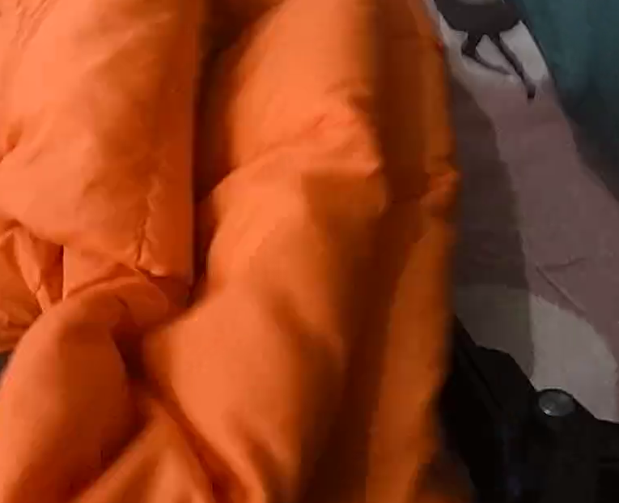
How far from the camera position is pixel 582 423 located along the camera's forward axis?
0.238 feet

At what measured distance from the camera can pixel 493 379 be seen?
0.284ft

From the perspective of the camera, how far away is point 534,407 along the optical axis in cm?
7.8

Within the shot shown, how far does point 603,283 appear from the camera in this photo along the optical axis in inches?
4.15

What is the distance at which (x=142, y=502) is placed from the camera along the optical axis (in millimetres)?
62

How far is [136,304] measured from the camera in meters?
0.08
